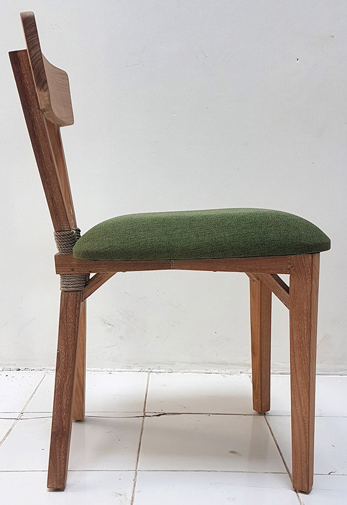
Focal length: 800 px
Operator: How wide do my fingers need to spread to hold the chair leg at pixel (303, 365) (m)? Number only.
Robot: 0.04
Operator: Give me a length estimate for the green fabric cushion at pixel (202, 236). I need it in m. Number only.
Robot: 0.41
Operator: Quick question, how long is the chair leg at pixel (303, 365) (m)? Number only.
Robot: 0.40
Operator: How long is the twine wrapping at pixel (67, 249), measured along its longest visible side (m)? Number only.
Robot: 0.11
